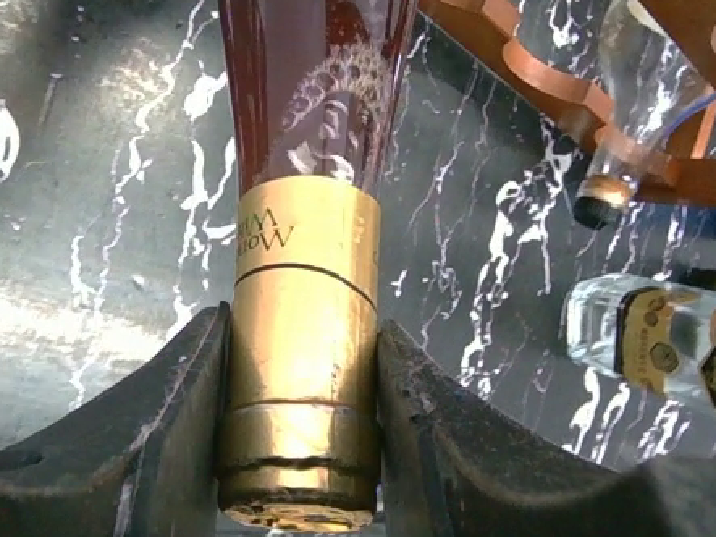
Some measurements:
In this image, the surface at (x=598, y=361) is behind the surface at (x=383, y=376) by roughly 37.9 cm.
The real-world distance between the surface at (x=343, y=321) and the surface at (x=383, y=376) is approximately 1.2 cm.
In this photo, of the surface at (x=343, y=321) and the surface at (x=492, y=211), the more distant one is the surface at (x=492, y=211).
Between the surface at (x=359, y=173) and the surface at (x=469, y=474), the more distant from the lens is the surface at (x=359, y=173).
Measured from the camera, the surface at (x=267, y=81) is 13.2 cm away.
